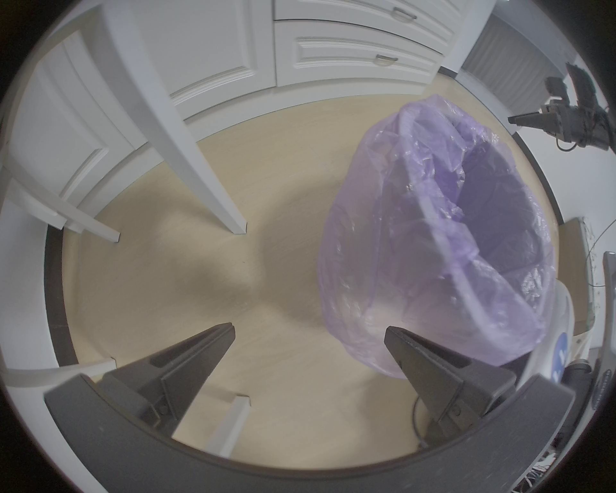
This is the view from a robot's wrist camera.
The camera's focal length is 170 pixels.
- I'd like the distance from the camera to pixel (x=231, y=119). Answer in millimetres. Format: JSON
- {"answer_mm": 368}
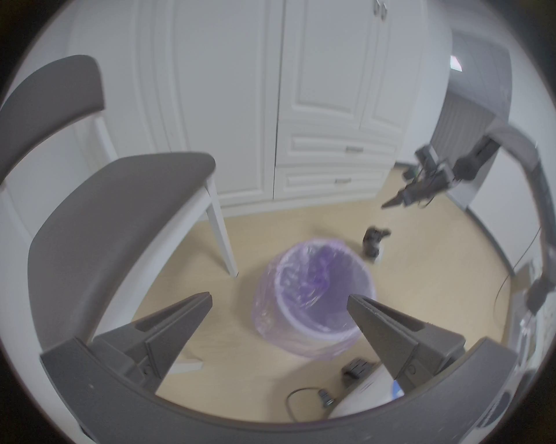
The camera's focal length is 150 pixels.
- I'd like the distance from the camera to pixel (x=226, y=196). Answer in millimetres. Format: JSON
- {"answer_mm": 656}
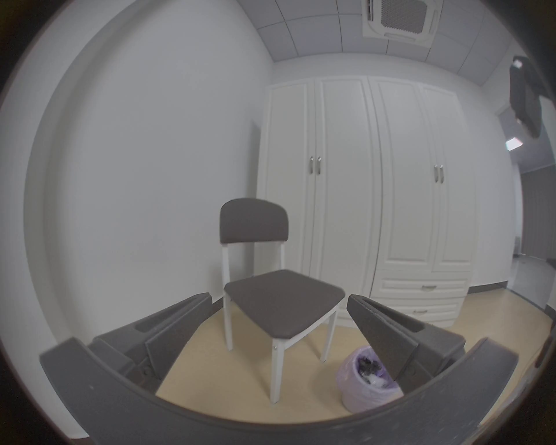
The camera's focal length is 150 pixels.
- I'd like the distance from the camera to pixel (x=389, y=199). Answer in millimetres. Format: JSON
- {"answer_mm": 734}
